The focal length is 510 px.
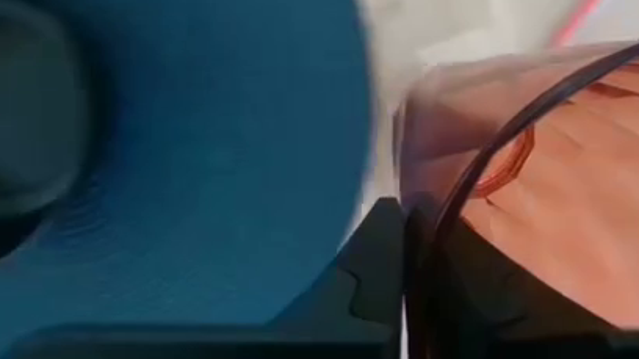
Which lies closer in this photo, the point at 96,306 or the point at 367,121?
the point at 367,121

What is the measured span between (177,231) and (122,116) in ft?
0.23

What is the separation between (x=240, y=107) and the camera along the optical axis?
0.929 ft

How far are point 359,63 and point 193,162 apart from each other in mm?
108

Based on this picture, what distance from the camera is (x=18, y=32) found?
0.954ft

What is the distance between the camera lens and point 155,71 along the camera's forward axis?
28.6cm

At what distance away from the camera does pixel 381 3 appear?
0.27 m

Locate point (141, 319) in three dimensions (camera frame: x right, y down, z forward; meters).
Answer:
(-0.101, 0.079, 0.304)

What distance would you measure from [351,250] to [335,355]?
4.5 centimetres

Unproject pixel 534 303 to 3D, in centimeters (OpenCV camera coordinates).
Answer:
(2.7, 1.6, 6.3)

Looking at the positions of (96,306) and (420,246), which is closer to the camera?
(420,246)

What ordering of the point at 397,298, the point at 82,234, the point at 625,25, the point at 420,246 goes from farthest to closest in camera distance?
the point at 82,234, the point at 625,25, the point at 420,246, the point at 397,298

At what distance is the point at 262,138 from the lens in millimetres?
284

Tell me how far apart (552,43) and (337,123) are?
4.96 inches

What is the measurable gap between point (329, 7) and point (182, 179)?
126 mm

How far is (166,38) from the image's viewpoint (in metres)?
0.28

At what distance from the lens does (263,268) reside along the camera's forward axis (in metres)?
0.29

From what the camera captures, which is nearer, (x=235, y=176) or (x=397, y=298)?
(x=397, y=298)

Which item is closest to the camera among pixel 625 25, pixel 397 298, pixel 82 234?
pixel 397 298

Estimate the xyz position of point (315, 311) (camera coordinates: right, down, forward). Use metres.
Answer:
(0.000, 0.016, 0.062)

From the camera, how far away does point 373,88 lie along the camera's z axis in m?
0.28

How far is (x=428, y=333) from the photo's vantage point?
0.09m

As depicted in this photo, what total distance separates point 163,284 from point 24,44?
15.6 cm
